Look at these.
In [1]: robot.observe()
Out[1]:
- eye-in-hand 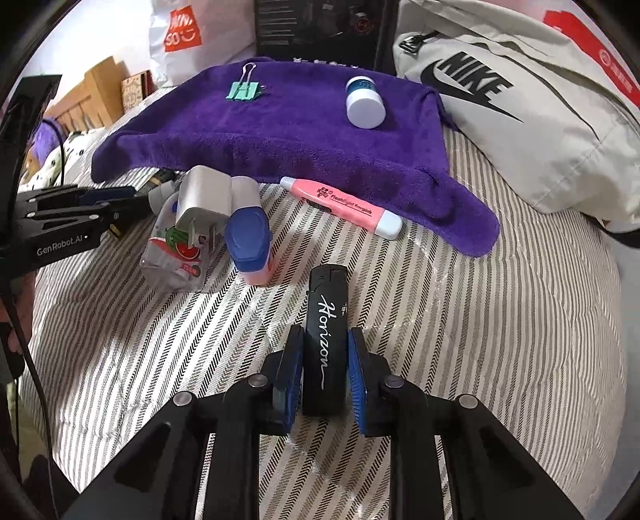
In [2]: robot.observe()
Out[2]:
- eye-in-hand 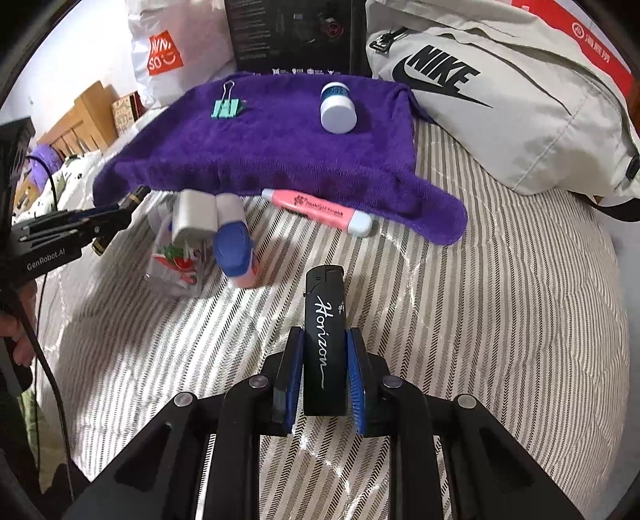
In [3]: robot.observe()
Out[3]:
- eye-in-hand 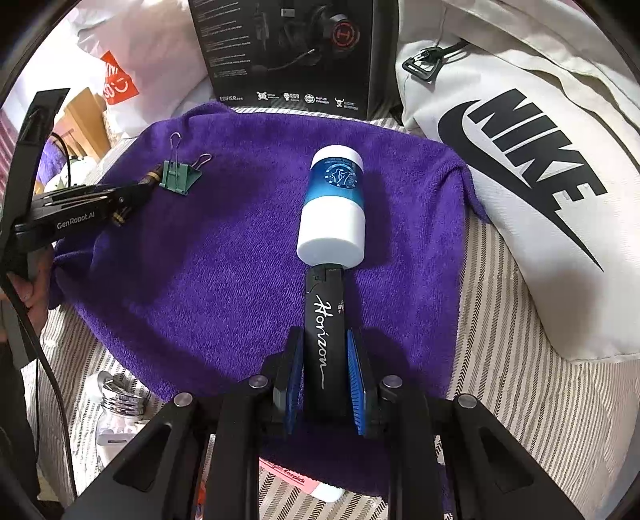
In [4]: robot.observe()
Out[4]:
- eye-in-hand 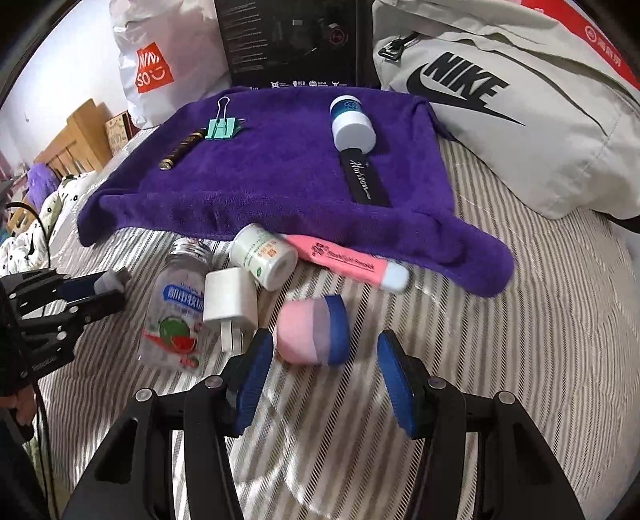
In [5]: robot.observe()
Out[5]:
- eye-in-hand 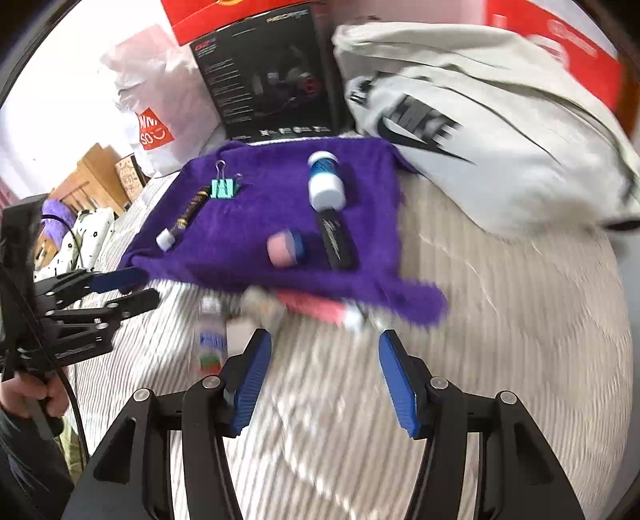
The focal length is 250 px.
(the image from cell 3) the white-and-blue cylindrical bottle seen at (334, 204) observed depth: 122 mm
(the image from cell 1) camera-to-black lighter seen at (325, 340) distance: 113 mm
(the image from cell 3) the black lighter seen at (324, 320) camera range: 119 mm
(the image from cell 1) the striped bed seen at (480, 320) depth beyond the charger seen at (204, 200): 24 mm
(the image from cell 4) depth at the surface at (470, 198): 180 mm
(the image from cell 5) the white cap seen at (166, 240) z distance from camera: 277 mm
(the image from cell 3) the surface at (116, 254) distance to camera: 160 mm
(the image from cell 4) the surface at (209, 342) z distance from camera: 132 mm
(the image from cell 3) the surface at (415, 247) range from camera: 145 mm
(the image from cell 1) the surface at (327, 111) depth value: 222 mm
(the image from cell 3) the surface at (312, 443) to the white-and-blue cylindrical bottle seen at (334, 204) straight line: 119 mm
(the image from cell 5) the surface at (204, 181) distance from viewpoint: 346 mm
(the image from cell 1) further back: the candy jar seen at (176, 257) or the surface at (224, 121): The surface at (224, 121)
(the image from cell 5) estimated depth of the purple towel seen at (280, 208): 283 mm
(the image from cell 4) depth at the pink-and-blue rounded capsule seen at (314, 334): 114 mm
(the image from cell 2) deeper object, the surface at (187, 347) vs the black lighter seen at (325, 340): The surface at (187, 347)
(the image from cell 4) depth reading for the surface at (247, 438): 103 mm
